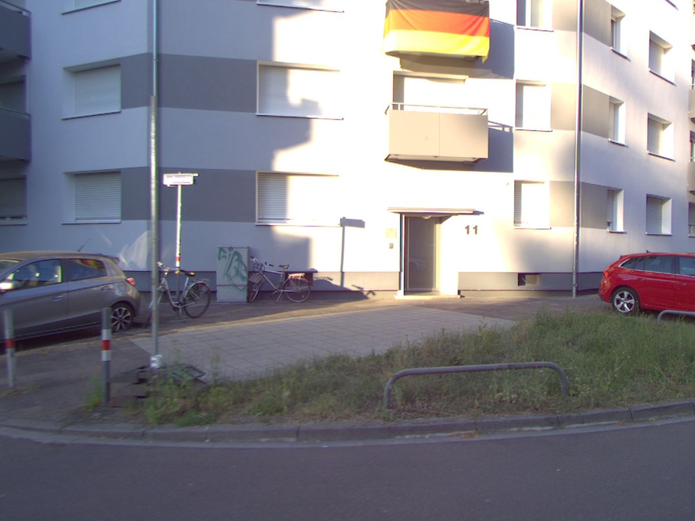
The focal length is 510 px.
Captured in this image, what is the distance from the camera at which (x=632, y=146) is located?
16175 mm

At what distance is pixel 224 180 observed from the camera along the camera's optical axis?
13.7 meters

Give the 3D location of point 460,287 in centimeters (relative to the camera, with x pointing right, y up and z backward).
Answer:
(324, -75, -1437)

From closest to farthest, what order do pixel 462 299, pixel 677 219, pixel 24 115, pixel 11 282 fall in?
pixel 11 282
pixel 462 299
pixel 24 115
pixel 677 219

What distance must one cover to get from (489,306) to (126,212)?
959cm

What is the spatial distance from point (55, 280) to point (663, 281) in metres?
11.8

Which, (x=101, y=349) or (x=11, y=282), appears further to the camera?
(x=11, y=282)

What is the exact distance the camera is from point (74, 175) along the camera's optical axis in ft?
49.7

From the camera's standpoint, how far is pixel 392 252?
1407cm

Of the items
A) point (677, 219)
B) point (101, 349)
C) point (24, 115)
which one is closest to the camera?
point (101, 349)

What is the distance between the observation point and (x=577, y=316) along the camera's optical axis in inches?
375

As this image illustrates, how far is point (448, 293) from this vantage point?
14.3 m

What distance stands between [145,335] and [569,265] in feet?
37.2

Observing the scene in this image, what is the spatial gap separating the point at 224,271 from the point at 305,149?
3.75 m

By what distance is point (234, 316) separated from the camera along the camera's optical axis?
1085 centimetres

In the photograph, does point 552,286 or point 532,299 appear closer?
point 532,299

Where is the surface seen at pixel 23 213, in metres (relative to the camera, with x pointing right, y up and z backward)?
(-9.67, 1.35, -16.29)

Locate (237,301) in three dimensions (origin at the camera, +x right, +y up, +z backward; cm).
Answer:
(-279, -101, -1343)

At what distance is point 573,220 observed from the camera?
47.4ft

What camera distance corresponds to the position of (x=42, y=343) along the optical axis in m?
8.90

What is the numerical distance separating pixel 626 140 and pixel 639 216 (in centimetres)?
261

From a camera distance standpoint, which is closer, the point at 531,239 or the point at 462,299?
the point at 462,299

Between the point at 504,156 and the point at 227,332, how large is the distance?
9299mm
